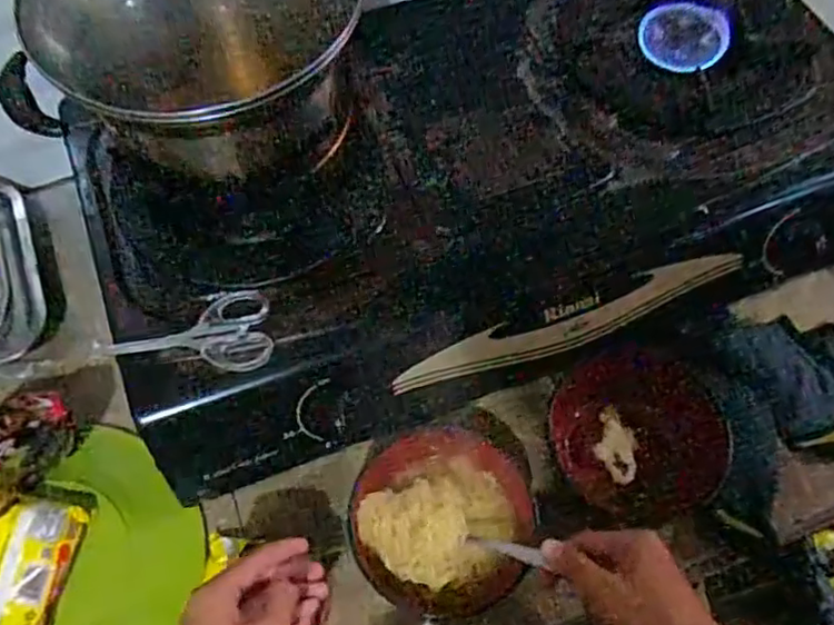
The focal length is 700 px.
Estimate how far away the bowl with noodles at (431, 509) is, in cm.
56.4
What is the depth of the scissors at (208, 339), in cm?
53.1
